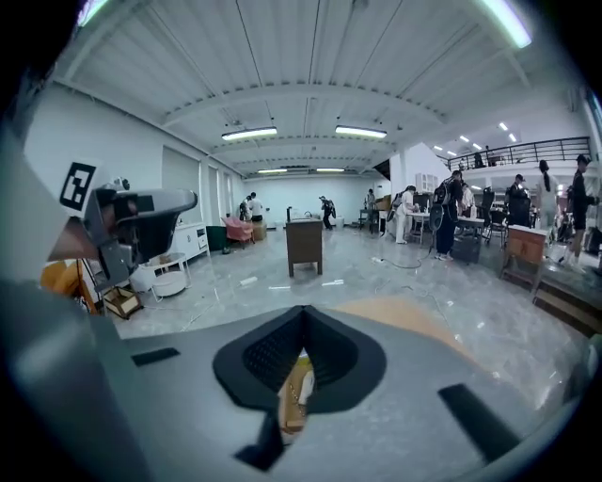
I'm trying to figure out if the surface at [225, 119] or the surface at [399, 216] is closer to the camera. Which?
surface at [225, 119]
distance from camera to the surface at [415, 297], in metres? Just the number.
1.20
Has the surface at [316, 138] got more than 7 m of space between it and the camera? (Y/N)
N.
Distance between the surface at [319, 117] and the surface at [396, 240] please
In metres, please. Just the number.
3.59
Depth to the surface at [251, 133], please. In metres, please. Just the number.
2.44
